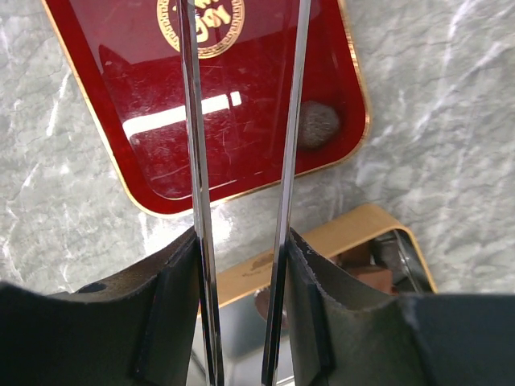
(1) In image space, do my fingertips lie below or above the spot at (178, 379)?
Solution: Above.
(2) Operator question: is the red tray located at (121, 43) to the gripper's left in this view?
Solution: Yes.
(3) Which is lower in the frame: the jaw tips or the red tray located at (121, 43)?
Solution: The jaw tips.
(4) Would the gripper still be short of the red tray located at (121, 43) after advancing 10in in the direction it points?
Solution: No.
